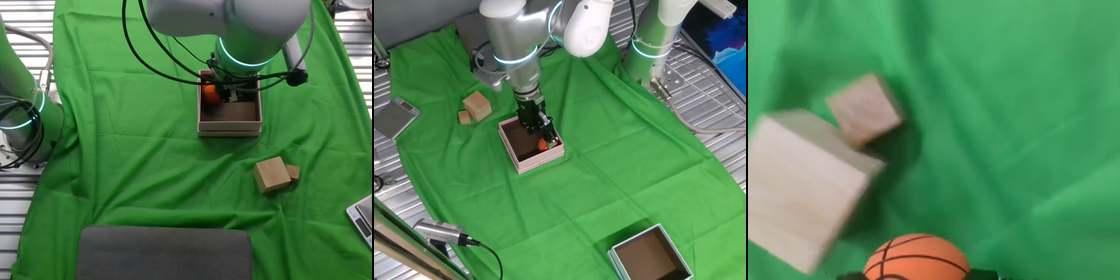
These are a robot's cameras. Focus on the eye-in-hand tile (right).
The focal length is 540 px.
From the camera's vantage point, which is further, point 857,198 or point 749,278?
point 749,278

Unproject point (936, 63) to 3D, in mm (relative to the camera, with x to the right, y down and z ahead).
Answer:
(1, -44, 309)

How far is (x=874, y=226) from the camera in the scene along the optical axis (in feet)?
1.046

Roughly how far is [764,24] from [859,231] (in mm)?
133

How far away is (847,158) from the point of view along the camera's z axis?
270mm

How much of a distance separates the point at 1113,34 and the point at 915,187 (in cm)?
13.9

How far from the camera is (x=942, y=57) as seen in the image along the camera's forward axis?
1.013 feet

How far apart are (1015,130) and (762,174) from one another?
0.139m

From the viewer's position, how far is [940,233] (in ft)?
1.036

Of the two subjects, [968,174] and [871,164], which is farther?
[968,174]

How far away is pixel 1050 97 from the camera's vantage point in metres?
0.305

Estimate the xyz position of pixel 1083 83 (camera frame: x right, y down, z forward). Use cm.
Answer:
(8.3, -3.1, 30.3)

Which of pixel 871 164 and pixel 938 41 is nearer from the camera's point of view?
pixel 871 164

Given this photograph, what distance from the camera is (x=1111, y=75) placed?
30.2cm

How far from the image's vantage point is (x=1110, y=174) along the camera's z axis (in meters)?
0.305

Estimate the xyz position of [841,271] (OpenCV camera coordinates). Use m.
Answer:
(-0.055, 0.078, 0.323)

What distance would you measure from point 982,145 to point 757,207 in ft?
0.413

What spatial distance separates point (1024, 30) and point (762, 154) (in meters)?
0.156

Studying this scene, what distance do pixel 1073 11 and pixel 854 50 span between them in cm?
12.5

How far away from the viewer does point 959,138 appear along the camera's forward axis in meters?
0.311

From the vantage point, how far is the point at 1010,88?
30.7 cm

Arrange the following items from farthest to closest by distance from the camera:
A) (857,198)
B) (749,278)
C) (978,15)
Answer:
(749,278) > (978,15) > (857,198)

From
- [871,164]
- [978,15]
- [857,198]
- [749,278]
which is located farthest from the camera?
[749,278]
